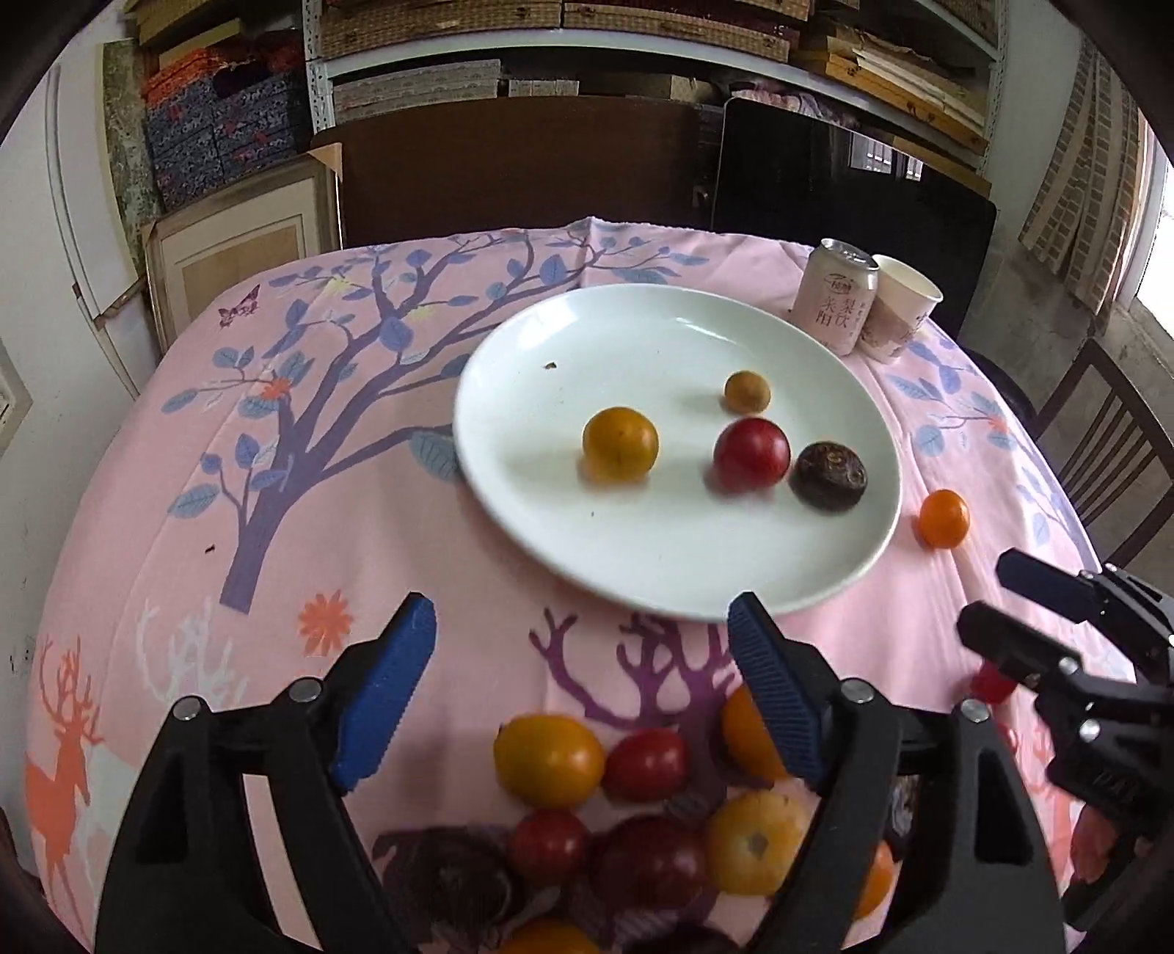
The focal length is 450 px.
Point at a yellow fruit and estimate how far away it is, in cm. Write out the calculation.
Pixel: (621, 445)
Edges: (620, 407), (620, 485)
Size in the image = 485 - 407 = 78 px
Real size ~ 3.9 cm
Depth = focal length * real size / size in the image = 450 * 3.9 / 78 = 22.5 cm
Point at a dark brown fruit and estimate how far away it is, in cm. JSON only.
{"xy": [830, 475], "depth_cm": 21.3}
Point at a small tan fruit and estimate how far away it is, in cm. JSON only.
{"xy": [747, 391], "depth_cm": 26.1}
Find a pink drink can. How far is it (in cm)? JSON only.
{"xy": [837, 298], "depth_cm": 29.6}
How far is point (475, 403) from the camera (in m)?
0.232
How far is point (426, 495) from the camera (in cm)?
22.9
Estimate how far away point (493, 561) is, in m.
0.207
